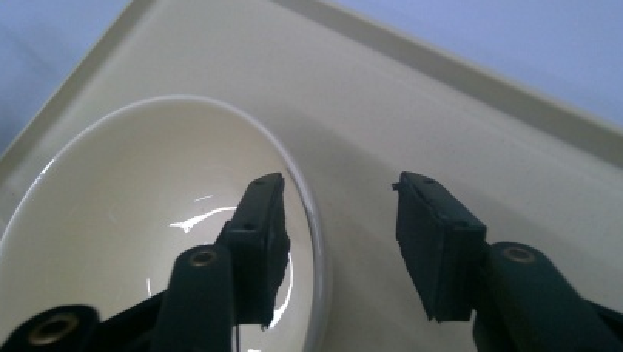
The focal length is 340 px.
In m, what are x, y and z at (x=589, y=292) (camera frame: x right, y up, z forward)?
(0.096, -0.040, 0.114)

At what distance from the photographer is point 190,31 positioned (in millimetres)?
216

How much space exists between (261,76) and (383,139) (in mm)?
79

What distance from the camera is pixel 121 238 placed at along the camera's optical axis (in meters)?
0.141

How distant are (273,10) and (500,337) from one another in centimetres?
19.5

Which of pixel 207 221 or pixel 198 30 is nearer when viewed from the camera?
pixel 207 221

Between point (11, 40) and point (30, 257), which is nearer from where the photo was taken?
point (30, 257)

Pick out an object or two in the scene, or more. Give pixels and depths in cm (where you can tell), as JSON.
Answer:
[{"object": "tray floor", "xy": [466, 133], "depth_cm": 14.2}, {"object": "bowl", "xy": [127, 218]}]

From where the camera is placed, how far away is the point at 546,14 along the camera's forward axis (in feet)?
0.485

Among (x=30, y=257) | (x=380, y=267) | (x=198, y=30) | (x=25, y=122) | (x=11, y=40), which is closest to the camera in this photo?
(x=30, y=257)

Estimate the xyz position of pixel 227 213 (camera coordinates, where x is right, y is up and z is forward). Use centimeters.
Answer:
(-3.7, -1.7, 15.0)

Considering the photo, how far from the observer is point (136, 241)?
5.79 inches

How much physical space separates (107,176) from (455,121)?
14.1cm

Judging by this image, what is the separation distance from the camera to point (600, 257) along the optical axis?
0.379 ft

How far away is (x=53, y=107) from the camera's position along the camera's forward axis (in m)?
0.226

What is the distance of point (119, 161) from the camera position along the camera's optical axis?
0.120 metres

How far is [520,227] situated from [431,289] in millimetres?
72

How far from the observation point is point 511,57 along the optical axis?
0.482ft
